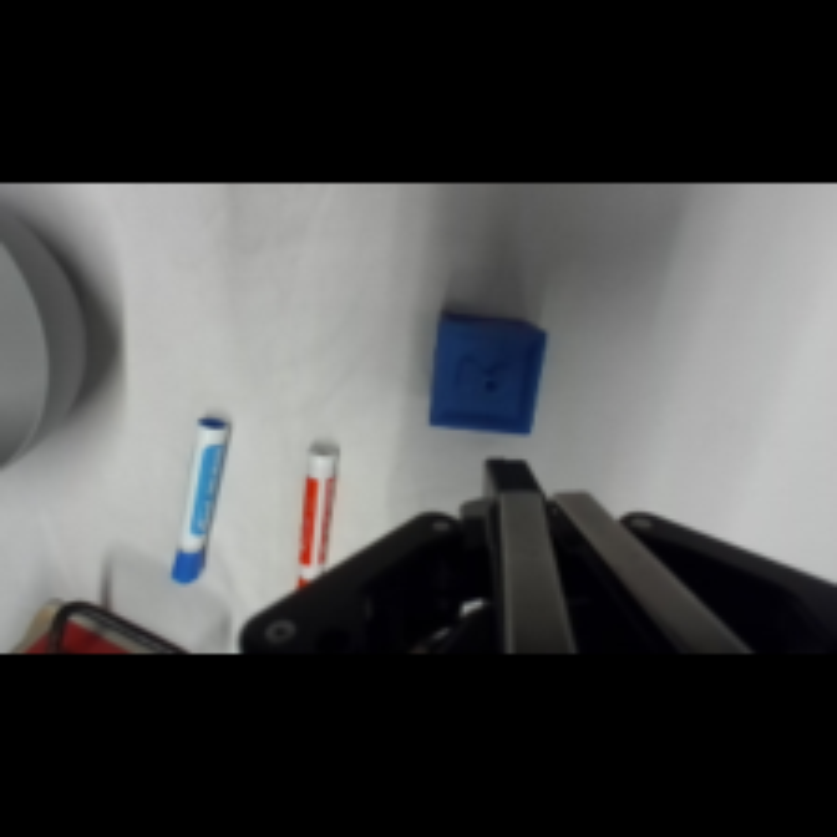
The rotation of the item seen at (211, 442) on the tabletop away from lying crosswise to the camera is 73°.
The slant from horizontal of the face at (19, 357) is 2°.
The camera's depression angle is 75°.
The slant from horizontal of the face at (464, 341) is 2°.
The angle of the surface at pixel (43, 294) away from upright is 16°.
